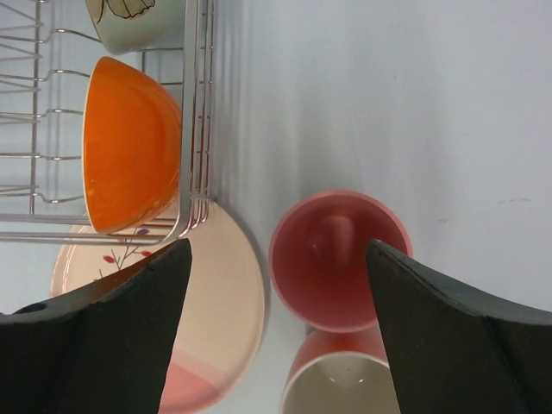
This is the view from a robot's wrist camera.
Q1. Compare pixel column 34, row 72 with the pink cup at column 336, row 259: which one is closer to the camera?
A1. Between pixel column 34, row 72 and the pink cup at column 336, row 259, the one more in the foreground is the pink cup at column 336, row 259.

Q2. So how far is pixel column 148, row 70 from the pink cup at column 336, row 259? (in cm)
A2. The 3D distance between pixel column 148, row 70 and the pink cup at column 336, row 259 comes to 24.6 centimetres.

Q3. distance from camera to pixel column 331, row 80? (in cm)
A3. In this image, the depth of pixel column 331, row 80 is roughly 28.7 centimetres.

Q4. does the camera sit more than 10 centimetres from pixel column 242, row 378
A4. Yes

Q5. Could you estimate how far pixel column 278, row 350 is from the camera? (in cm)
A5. Judging by eye, pixel column 278, row 350 is 29.2 centimetres from the camera.

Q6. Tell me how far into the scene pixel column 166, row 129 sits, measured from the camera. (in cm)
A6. Pixel column 166, row 129 appears at a camera distance of 21.2 centimetres.

